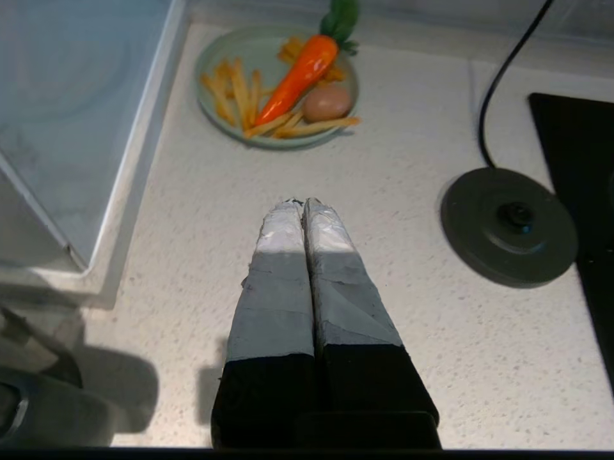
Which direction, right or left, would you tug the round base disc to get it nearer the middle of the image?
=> Left
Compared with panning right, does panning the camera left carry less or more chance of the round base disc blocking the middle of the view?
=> Less
